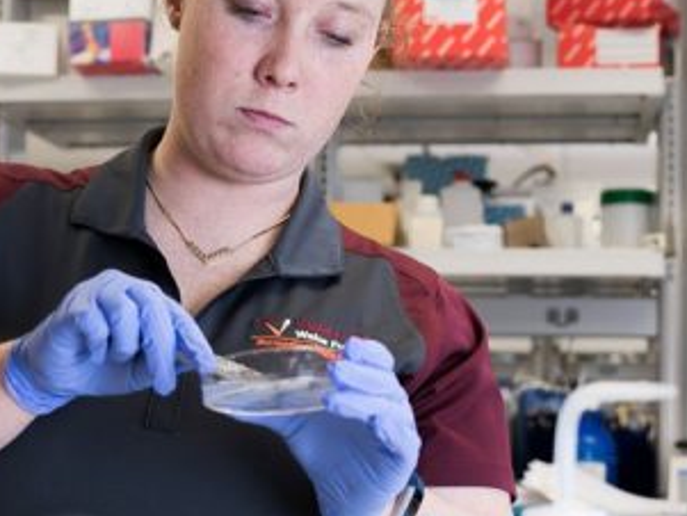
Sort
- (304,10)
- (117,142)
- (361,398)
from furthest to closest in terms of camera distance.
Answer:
(117,142) → (304,10) → (361,398)

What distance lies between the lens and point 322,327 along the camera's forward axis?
1431mm

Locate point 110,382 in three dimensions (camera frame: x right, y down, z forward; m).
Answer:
(-0.20, 0.11, 1.19)

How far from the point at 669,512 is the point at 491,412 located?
1501 millimetres

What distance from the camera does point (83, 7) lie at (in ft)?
10.6

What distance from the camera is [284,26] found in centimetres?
139

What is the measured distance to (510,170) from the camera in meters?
9.77

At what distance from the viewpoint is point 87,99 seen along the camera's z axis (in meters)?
3.28

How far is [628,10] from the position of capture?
3.24 m

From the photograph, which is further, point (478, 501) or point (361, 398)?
point (478, 501)

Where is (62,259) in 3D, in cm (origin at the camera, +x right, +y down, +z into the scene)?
(-29, 0, 144)

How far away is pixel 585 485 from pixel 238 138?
1731 millimetres

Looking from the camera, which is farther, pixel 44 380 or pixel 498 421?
pixel 498 421

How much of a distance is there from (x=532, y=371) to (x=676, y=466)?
4.31 ft

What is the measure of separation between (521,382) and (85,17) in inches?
59.0

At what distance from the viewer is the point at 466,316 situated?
62.0 inches

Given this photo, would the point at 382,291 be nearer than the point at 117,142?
Yes

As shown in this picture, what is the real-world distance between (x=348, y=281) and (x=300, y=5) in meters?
0.29

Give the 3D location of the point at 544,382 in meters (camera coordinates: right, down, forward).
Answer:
(0.53, 0.33, 3.79)

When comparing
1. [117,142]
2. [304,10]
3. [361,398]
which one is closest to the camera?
[361,398]

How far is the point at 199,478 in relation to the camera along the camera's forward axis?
1.33m

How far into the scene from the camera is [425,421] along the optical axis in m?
1.45

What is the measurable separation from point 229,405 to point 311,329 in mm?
214
